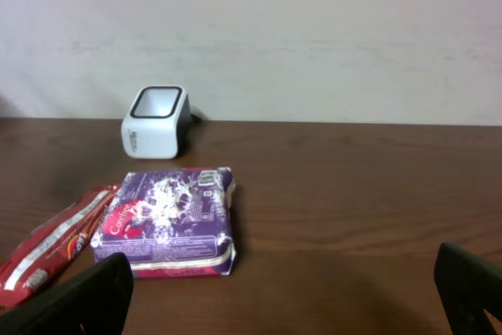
Would the gripper still be short of the red snack bar after advancing 36 cm in the direction it points? Answer yes or no. no
how much do we shift the wrist sideways to center the fingers on the red snack bar 22.1 cm to the left
